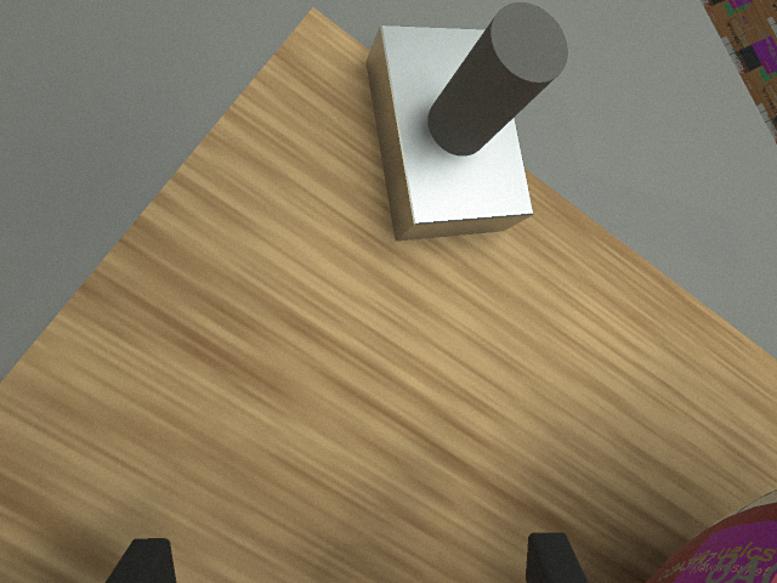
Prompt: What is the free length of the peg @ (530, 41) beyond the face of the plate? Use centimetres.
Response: 4

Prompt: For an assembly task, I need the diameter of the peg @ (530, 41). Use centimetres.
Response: 2

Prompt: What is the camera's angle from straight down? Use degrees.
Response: 18

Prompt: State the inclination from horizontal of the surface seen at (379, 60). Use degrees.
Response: 89

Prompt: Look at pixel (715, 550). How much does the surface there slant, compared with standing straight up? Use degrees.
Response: 26

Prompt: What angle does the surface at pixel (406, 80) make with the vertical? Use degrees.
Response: 90

